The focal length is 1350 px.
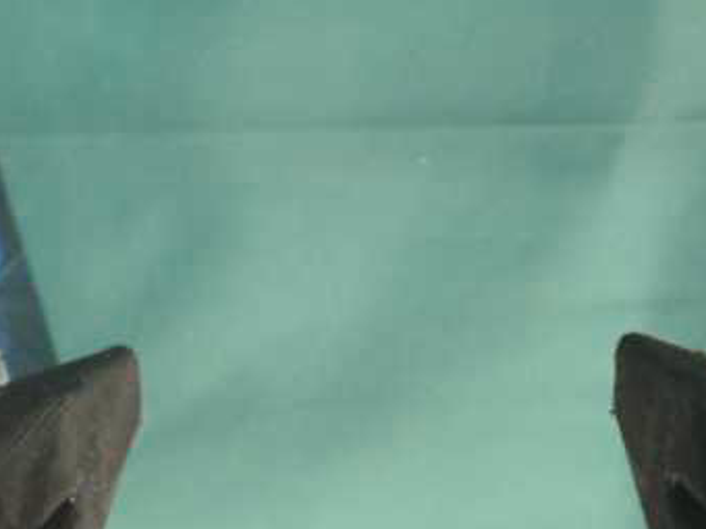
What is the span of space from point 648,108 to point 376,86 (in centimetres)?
7.6

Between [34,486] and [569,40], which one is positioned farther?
[569,40]

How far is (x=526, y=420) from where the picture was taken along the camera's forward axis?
0.415m

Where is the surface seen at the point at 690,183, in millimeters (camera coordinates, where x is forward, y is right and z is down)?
(385, 96, -23)

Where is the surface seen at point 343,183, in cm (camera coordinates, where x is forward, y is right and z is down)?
(38.8, -0.3, -2.3)

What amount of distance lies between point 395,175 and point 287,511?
117mm

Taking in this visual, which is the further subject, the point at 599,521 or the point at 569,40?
the point at 599,521

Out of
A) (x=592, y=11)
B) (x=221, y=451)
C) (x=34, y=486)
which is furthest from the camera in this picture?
(x=221, y=451)

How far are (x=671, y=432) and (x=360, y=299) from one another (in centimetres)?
26.4

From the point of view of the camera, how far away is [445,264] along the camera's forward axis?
1.301ft

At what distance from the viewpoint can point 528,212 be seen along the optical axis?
1.279 ft

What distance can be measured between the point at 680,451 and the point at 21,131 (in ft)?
0.932

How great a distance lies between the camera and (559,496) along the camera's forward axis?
16.70 inches

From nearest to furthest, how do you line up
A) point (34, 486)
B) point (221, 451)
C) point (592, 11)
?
point (34, 486)
point (592, 11)
point (221, 451)

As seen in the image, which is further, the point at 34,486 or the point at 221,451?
the point at 221,451

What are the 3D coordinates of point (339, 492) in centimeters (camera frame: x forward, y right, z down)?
(42.6, -0.4, 7.2)

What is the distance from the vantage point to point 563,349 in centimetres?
40.6

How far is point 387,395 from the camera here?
41.3 centimetres

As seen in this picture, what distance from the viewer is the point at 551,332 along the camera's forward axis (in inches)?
15.89

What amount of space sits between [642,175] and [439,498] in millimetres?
121

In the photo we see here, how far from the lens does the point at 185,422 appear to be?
1.372ft

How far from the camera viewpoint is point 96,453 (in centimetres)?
14.9

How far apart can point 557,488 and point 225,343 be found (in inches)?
4.50
